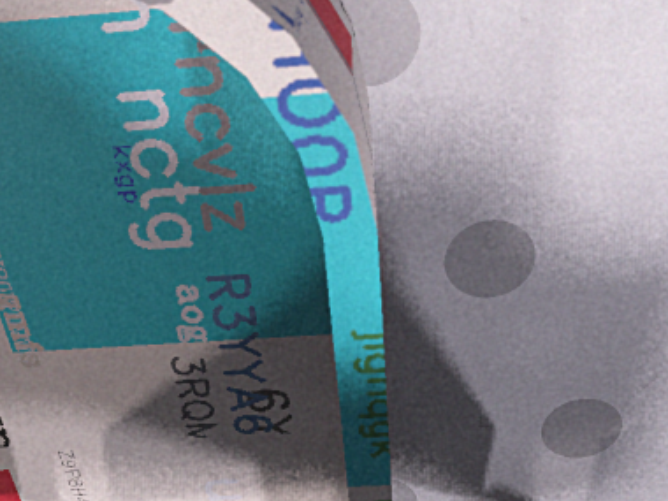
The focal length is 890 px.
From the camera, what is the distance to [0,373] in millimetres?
108

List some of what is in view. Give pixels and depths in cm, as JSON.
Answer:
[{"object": "tray", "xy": [30, 320], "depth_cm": 10.3}]

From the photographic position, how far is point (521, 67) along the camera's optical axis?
0.091 meters

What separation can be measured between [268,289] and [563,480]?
0.167 feet

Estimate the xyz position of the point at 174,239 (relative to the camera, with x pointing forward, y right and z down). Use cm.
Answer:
(9.8, -1.7, -0.1)

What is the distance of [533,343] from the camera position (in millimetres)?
108

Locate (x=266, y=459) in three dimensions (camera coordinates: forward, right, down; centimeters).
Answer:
(11.4, -0.9, 2.7)

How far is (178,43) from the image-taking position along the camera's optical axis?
0.087 metres

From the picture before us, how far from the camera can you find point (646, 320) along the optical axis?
4.19 inches

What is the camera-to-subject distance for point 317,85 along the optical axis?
0.207 feet

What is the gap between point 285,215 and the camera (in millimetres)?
96

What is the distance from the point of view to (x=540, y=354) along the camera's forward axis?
109 mm
